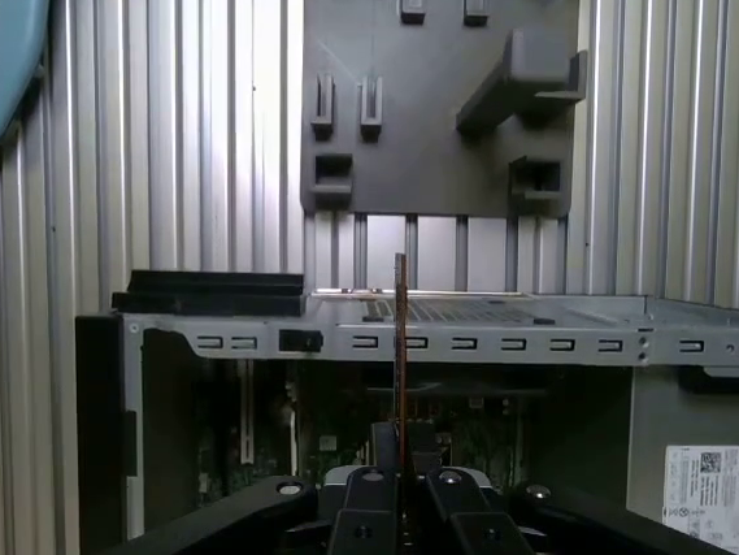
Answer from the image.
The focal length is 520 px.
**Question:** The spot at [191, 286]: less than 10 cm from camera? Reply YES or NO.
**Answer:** NO

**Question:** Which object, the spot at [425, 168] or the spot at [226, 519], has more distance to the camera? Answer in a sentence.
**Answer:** As for the spot at [425, 168] and the spot at [226, 519], the farther away is the spot at [425, 168].

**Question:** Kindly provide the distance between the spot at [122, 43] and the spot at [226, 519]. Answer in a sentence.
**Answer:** The distance separating the spot at [122, 43] and the spot at [226, 519] is roughly 39.3 cm.

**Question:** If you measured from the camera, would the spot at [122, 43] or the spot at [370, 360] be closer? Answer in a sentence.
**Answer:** For the spot at [122, 43] versus the spot at [370, 360], closer to the camera is the spot at [370, 360].

